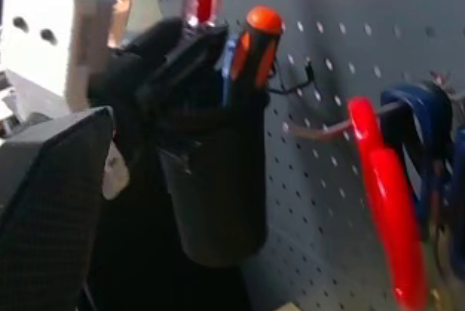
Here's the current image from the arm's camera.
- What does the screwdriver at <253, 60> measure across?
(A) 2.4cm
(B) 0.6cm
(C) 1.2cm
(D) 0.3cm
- (A) 2.4cm
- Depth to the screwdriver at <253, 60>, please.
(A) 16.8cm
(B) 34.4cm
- (B) 34.4cm
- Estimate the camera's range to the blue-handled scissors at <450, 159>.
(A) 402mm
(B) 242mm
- (B) 242mm
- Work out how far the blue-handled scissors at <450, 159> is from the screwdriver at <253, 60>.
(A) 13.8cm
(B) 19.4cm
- (A) 13.8cm
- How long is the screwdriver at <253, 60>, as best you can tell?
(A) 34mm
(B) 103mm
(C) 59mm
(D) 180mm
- (C) 59mm
